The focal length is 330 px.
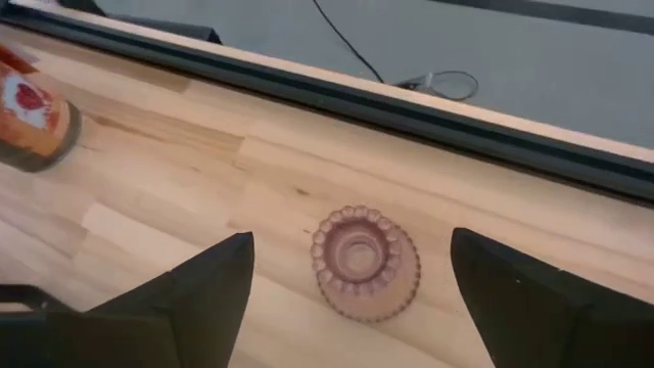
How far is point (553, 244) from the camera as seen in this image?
20.9 centimetres

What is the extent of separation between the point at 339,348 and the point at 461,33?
4.607 ft

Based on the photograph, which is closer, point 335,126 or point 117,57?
point 335,126

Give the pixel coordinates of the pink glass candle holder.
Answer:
(366, 262)

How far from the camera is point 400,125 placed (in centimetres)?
24.0

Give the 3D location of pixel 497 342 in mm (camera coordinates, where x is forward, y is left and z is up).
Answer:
(83, -44, -40)

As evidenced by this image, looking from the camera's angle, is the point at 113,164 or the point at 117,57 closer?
the point at 113,164

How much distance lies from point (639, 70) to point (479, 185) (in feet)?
4.62

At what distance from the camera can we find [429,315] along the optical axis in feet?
0.68

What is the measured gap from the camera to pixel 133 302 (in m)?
0.06

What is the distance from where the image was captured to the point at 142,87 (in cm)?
31.1

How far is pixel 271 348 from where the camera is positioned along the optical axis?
8.57 inches

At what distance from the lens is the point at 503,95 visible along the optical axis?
1190 mm

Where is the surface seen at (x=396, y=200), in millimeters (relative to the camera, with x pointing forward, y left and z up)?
(235, -52, -11)

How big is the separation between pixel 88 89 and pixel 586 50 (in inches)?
60.18

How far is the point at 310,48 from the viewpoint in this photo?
140.0cm

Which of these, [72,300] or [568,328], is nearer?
[568,328]

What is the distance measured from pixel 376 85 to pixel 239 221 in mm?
147
